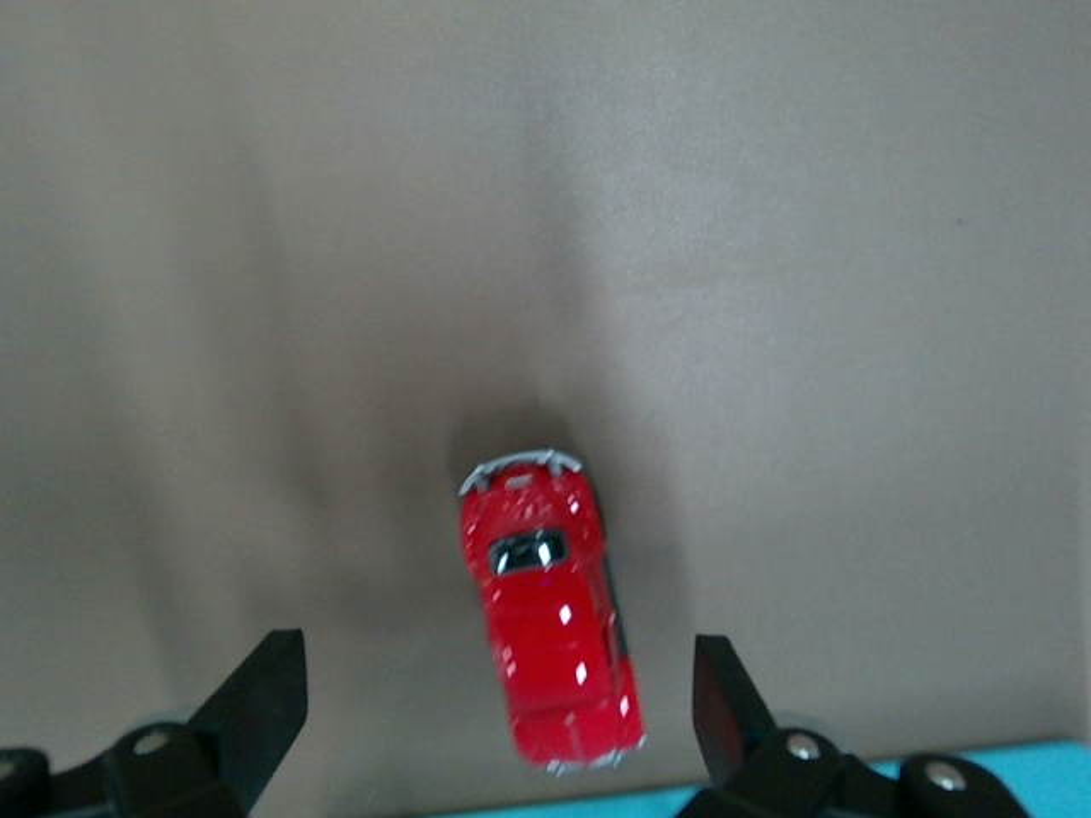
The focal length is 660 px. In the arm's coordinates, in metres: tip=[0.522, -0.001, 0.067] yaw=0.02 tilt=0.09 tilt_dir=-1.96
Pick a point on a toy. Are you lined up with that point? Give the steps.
Toy: pixel (532, 520)
Where the gripper would land: (516, 590)
Error right in the picture ≈ 0.004 m
Error up in the picture ≈ 0.019 m
Picture right, in the arm's axes = (cos(yaw), sin(yaw)) = (cos(0.02), sin(0.02)) = (1.000, 0.020)
Picture up, in the arm's axes = (-sin(yaw), cos(yaw)) = (-0.020, 1.000)
Move = error right · picture right + error up · picture up = 0.004 · (1.000, 0.020) + 0.019 · (-0.020, 1.000) = (0.004, 0.019) m
Goal = tip + move = (0.522, -0.001) + (0.004, 0.019) = (0.526, 0.018) m
Length of the move = √(0.004² + 0.019²) = 0.019 m
Lined up (within 0.02 m)? 0.019 < 0.02, so yes
